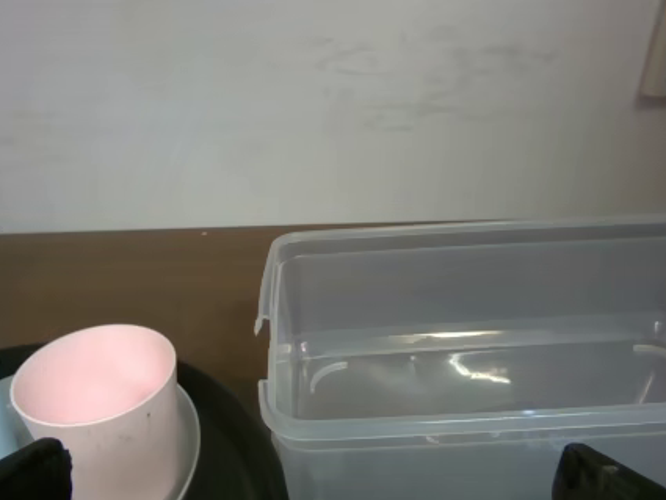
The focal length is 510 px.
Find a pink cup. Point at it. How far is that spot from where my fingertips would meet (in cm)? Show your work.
Where the fingertips would meet: at (307, 467), depth ≈ 9.5 cm
Pink cup: at (96, 384), depth ≈ 28.5 cm
Ahead = object depth − fingertip depth = 28.5 − 9.5 = 19.0 cm
Right of the fingertips ≈ -11.9 cm
Down from the fingertips ≈ 2.4 cm
Total distance = √(ahead² + right² + down²) = √(19.0² + (-11.9)² + 2.4²) = 22.5 cm
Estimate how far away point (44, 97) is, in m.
0.568
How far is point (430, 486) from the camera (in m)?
0.210
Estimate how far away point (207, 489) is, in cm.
29.2
